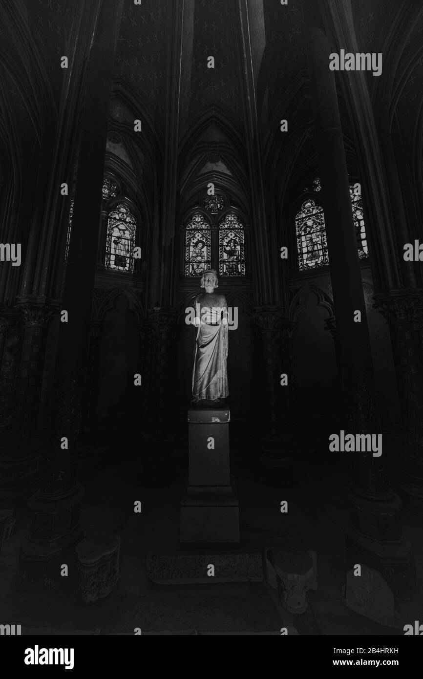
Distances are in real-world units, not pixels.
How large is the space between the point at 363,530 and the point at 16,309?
9.17 m

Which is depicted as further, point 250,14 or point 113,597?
point 250,14

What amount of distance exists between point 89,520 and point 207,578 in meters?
2.69

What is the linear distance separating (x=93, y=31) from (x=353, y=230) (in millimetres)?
8336

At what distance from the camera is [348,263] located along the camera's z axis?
13.0 ft

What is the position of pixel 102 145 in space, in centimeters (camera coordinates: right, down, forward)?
(-183, -326, 454)

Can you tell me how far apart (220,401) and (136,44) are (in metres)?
11.4

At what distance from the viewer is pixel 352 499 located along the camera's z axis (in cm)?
349

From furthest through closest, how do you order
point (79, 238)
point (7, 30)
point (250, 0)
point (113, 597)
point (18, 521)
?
1. point (250, 0)
2. point (7, 30)
3. point (18, 521)
4. point (79, 238)
5. point (113, 597)

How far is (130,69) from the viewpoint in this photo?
877 cm

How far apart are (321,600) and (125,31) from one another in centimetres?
1404

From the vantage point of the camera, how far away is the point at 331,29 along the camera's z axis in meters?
6.09

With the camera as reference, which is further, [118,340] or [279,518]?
[118,340]

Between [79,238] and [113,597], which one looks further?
[79,238]

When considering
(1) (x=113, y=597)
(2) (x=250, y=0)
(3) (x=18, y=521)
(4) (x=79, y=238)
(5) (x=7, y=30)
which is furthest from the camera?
(2) (x=250, y=0)

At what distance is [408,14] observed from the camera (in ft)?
21.3

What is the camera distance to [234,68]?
30.7 feet

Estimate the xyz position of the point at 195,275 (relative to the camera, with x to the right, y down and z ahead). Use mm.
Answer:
(-647, -2619, 11023)

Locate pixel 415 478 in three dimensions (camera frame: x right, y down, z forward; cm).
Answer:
(428, 292, 566)

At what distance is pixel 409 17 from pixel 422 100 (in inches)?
70.4

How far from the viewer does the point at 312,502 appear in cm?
580

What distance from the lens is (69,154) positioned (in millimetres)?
7535

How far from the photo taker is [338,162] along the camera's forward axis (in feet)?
14.0
